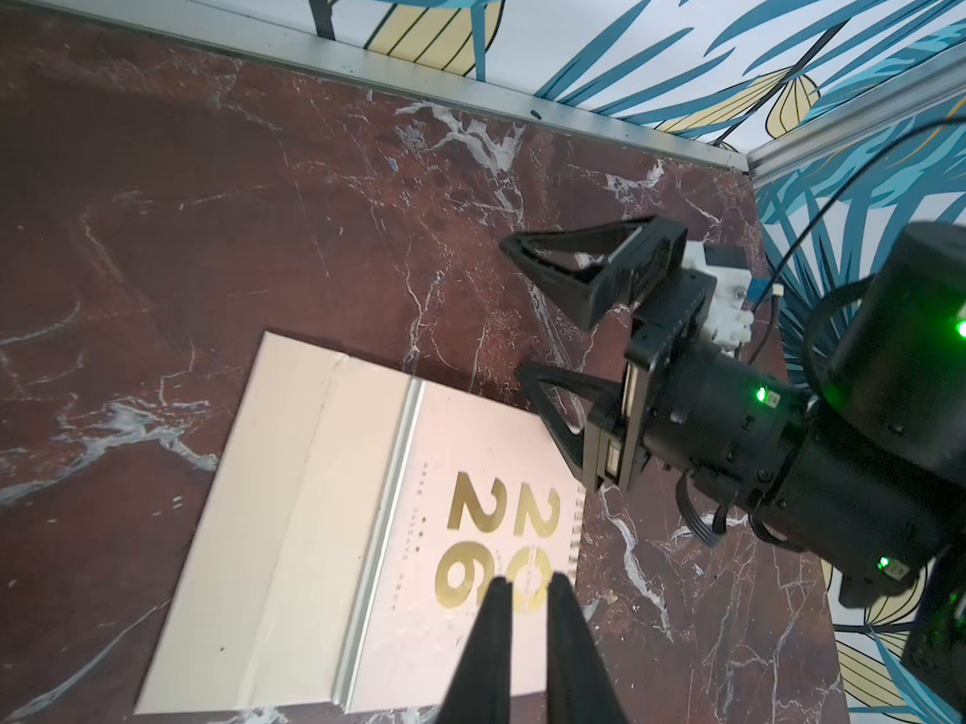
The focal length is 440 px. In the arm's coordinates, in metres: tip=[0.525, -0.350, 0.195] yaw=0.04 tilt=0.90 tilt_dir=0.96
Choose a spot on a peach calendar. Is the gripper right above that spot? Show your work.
Peach calendar: pixel (309, 530)
Where the gripper would land: (333, 506)
Gap right in the picture ~ -0.010 m
Gap up in the picture ~ -0.011 m
Picture right, in the arm's axes = (cos(yaw), sin(yaw)) = (cos(0.04), sin(0.04)) = (0.999, 0.040)
Picture up, in the arm's axes = (-sin(yaw), cos(yaw)) = (-0.040, 0.999)
Move = gap right * picture right + gap up * picture up = -0.010 * (0.999, 0.040) + (-0.011) * (-0.040, 0.999) = (-0.010, -0.011) m
Target = tip + move = (0.525, -0.350) + (-0.010, -0.011) = (0.515, -0.361) m
Distance to move = sqrt((-0.010)**2 + (-0.011)**2) = 0.015 m
Lined up (within 0.02 m)? 0.015 < 0.02, so yes
